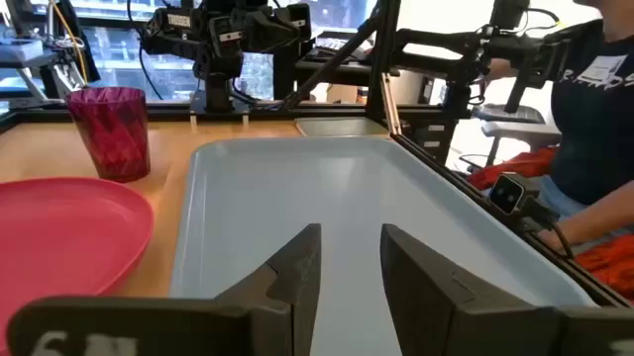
**Question:** The spot at <287, 23> is how far from the camera?
**Answer:** roughly 50.0 cm

**Question:** Guess how far the spot at <477, 226> is from the lens.
**Answer:** roughly 37.5 cm

**Question:** How much larger is the depth of the spot at <69, 144> than that of the spot at <23, 182>?
**Answer:** roughly 15.8 cm

**Question:** Can you tell how far the spot at <437, 227> is from the camera?
**Answer:** roughly 37.8 cm

**Question:** Compute the depth of the spot at <561, 244> in camera coordinates.
**Answer:** roughly 36.0 cm

**Question:** How far does the spot at <237, 208> lie from the point of view of this shot?
**Answer:** roughly 38.7 cm

